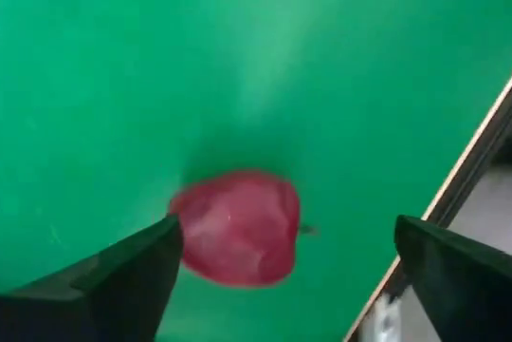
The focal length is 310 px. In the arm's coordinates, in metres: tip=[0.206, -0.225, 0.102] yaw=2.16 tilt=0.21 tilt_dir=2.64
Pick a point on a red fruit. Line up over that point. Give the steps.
Red fruit: at (237, 228)
Where the gripper would land: (270, 195)
Gap right in the image ≈ -0.017 m
Gap up in the image ≈ -0.011 m
Image right, in the arm's axes = (cos(yaw), sin(yaw)) = (cos(2.16), sin(2.16)) = (-0.556, 0.831)
Image up, in the arm's axes = (-sin(yaw), cos(yaw)) = (-0.831, -0.556)
Move = gap right · image right + gap up · image up = -0.017 · (-0.556, 0.831) + (-0.011) · (-0.831, -0.556) = (0.019, -0.008) m
Target = tip + move = (0.206, -0.225) + (0.019, -0.008) = (0.225, -0.233) m
Distance to move = √(0.019² + (-0.008)²) = 0.021 m
Lined up before moving (within 0.02 m)? 0.021 ≥ 0.02, so no
